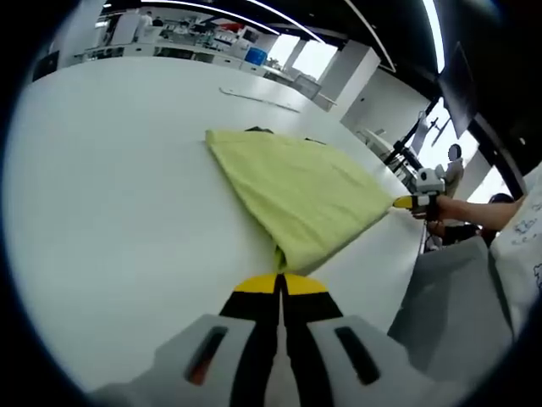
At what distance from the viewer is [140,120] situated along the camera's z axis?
178mm

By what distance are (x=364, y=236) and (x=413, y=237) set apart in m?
0.237

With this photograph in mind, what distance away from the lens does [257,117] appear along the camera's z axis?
1.177 feet

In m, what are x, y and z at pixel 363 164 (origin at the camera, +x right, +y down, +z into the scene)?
(0.266, -0.108, 0.510)

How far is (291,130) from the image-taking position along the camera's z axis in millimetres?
396

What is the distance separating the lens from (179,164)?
0.166 meters

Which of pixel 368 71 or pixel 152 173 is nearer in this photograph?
pixel 152 173

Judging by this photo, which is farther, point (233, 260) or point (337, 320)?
point (233, 260)

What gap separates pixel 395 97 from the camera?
360.3 cm

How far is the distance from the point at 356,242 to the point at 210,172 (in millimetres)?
197

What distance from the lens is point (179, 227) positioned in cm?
12.3

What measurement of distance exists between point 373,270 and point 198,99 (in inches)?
16.87

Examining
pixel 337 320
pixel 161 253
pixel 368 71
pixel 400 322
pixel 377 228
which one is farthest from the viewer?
pixel 368 71

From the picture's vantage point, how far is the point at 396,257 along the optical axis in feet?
0.797

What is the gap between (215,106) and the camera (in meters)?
0.308

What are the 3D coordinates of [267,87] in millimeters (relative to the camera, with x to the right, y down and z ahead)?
(-54, -505, 697)

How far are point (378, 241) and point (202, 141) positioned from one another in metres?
0.298

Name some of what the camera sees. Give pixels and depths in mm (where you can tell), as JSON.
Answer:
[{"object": "yellow garment", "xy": [296, 191], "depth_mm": 205}, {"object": "white counter", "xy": [110, 220]}]
